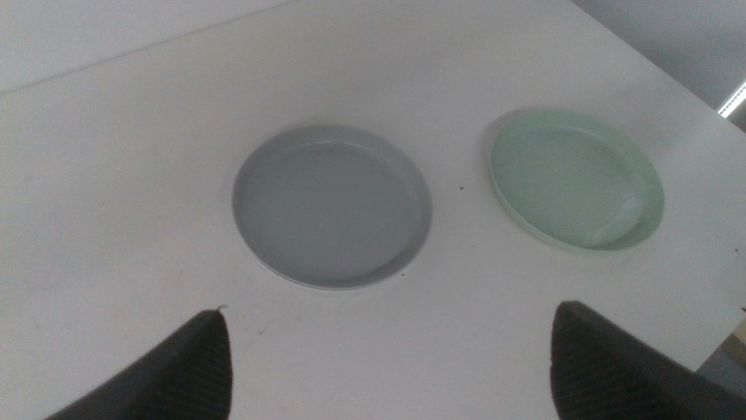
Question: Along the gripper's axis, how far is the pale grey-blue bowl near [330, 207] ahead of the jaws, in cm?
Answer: 37.2 centimetres

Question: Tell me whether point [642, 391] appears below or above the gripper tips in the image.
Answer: below

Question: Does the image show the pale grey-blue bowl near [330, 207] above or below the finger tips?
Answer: above

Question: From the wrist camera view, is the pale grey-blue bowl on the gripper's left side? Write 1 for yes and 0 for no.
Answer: 1

